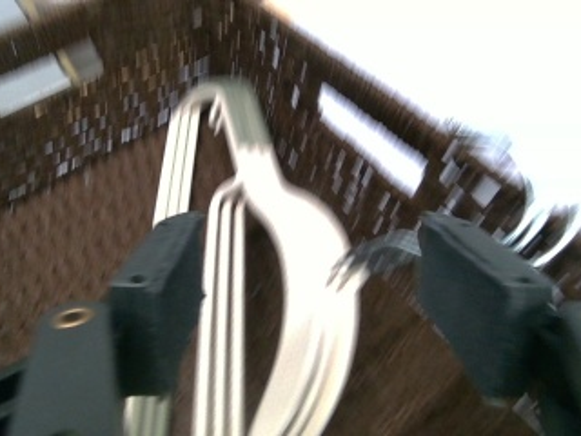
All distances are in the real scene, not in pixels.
The spot at pixel [541, 358] to the spot at pixel [271, 120], how far?
24.9 cm.
i need the depth for the spot at pixel [541, 358]
6.8 cm.
Report the depth value at the spot at pixel [271, 120].
29.1 cm.
camera to the spot at pixel [289, 75] distance pls
23.6 cm.
Tell me the distance from the viewpoint to the spot at pixel [409, 142].
17.1 cm.
How far does the spot at pixel [93, 237] lie from the point of view of this shot?
28.1 cm.
From the camera, how far is the spot at pixel [80, 197]?
30.2 cm.
